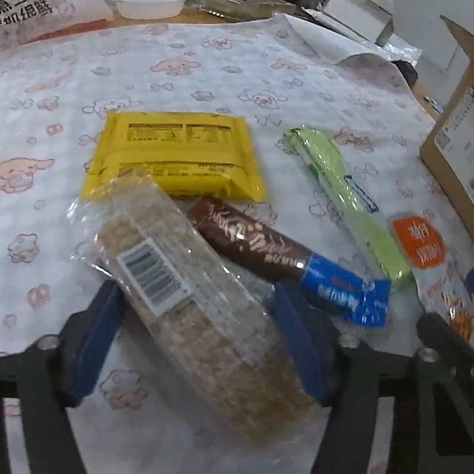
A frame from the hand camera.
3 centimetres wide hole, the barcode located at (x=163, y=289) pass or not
Yes.
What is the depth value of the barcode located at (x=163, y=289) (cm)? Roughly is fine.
11 centimetres or so.
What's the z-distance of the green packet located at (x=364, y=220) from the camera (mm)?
The camera is 151 millimetres from the green packet located at (x=364, y=220).
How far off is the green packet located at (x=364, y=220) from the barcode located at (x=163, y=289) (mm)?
About 120 millimetres.
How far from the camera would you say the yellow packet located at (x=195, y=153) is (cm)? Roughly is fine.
Around 16 centimetres.
